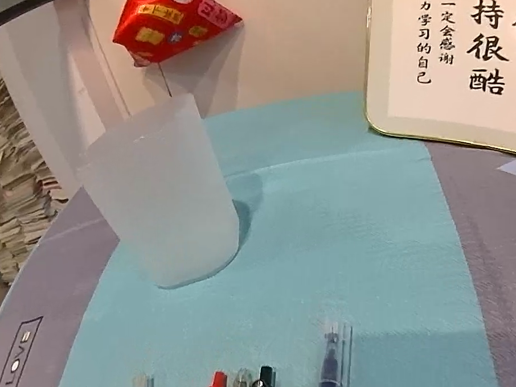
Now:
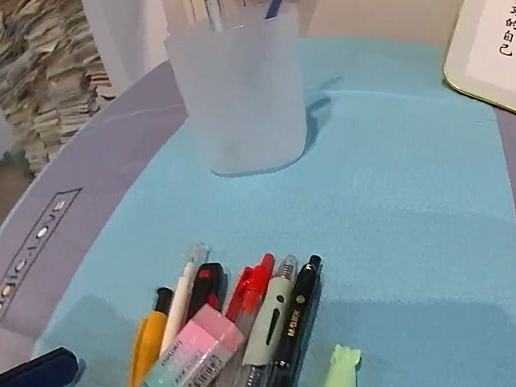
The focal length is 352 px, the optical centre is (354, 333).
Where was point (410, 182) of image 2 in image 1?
[349, 255]
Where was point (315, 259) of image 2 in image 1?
[265, 370]
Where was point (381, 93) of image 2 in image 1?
[309, 158]
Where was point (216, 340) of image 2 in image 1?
out of view
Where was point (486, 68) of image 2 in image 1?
[408, 102]
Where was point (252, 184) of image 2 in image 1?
[194, 292]
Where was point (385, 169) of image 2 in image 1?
[322, 247]
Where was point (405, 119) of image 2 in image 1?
[336, 182]
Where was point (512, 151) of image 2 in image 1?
[452, 187]
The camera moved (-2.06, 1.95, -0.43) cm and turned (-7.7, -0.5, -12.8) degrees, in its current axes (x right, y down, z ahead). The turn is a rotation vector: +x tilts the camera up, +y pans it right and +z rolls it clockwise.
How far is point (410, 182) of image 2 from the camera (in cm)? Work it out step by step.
Same point in image 1: (349, 255)
Lens distortion: too large to triangulate
Estimated depth ≈ 18.5 cm
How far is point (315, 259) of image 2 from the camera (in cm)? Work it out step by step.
Same point in image 1: (265, 370)
Lens distortion: small
Corrected for the turn = (265, 370) rotated by (7.7, 0.5, 12.8) degrees = (268, 303)
Parallax in x = 268 - 315 = -47 px
Pixels from centre = 268 - 354 = -86 px
Depth = (focal length * move right - pixels from centre * move ahead) / parallax = (352 * (-2.06) - (-86) * (-0.43)) / (-47) = (-725.12 - 36.98) / (-47) = -762.1 / (-47) = 16.2 cm
